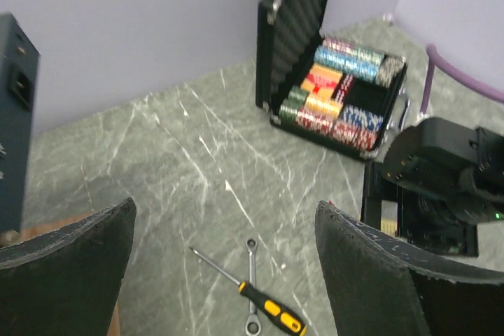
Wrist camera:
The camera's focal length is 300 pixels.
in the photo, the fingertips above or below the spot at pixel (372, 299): above
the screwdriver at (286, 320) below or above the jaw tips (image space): below
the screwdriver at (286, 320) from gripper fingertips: 31 centimetres
